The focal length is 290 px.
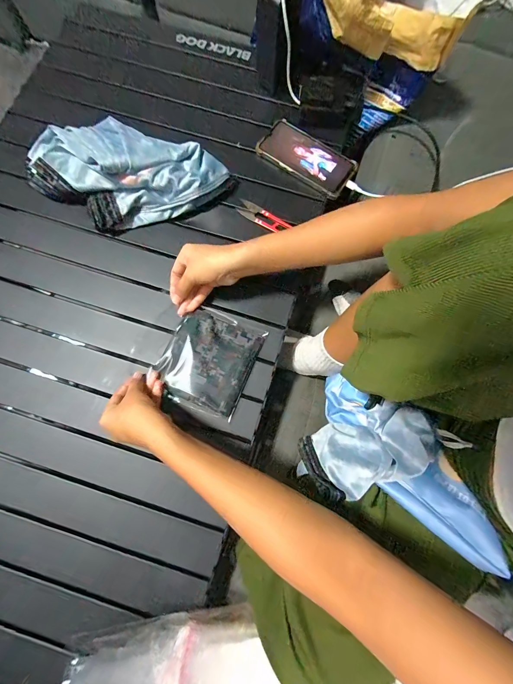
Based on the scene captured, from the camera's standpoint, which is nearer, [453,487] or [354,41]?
[453,487]

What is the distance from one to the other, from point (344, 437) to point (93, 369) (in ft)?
1.22

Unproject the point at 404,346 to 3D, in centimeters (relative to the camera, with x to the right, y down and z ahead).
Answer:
(12.7, 0.4, 24.8)

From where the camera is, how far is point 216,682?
0.34 m

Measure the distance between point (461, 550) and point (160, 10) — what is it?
136.1cm

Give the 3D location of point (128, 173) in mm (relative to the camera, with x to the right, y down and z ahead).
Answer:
(-194, -255, 441)

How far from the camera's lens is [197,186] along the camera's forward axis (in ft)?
1.48

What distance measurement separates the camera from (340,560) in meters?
0.23

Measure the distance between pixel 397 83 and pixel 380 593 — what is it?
31.31 inches

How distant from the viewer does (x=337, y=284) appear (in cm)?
48.7

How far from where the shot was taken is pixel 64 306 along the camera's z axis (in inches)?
17.45

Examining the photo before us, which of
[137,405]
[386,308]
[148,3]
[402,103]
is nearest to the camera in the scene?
[386,308]

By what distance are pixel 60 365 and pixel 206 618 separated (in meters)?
0.39

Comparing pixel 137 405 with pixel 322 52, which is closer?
pixel 137 405

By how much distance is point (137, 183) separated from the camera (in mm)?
453

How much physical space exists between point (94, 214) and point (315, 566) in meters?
0.54

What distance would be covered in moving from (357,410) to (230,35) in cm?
102.4

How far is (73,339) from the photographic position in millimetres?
433

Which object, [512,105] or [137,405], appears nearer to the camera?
[137,405]

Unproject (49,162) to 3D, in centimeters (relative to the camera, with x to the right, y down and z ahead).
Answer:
(-32.2, -27.8, 45.2)

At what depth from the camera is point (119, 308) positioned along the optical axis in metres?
0.45

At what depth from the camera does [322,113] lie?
22.53 inches

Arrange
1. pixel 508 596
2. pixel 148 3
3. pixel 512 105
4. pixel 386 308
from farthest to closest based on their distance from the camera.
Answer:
pixel 148 3 > pixel 512 105 > pixel 508 596 > pixel 386 308
